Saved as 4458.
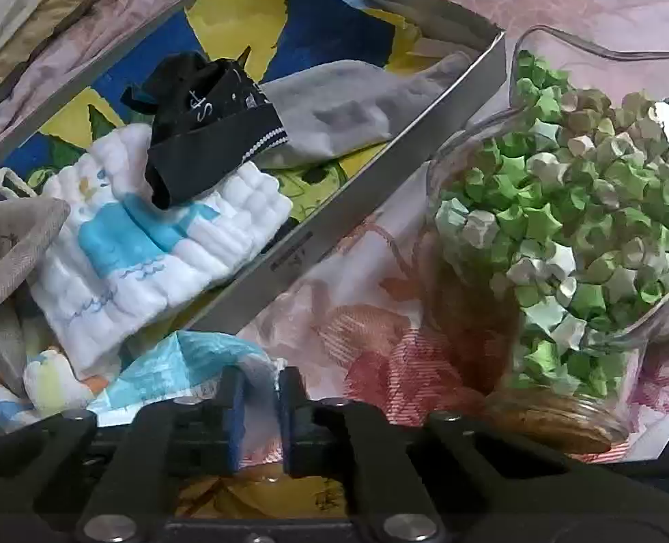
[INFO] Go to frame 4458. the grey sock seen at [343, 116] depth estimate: 0.28 m
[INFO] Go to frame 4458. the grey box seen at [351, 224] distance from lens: 0.24 m
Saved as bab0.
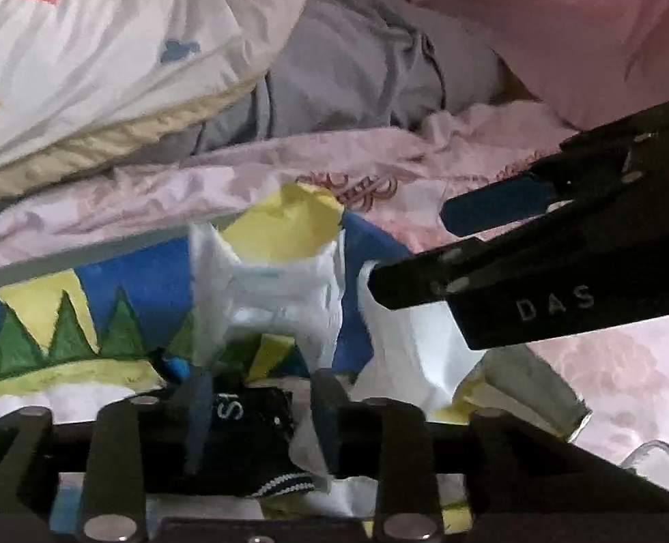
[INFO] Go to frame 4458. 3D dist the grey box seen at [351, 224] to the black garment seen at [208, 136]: 0.08 m
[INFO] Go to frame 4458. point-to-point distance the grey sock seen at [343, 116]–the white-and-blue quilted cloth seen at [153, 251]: 0.13 m
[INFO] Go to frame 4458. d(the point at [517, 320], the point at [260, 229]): 0.12 m
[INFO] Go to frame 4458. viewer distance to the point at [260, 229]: 0.23 m
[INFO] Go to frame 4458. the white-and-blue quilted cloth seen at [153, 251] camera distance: 0.21 m
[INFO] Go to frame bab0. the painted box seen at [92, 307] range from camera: 0.29 m
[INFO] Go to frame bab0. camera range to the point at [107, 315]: 0.29 m
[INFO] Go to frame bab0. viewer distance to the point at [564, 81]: 0.72 m
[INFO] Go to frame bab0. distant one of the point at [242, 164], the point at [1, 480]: the point at [242, 164]
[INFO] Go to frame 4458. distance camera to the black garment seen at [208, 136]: 0.23 m
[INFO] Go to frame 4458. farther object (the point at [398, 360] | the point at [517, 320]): the point at [398, 360]
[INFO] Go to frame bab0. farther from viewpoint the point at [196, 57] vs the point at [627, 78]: the point at [627, 78]
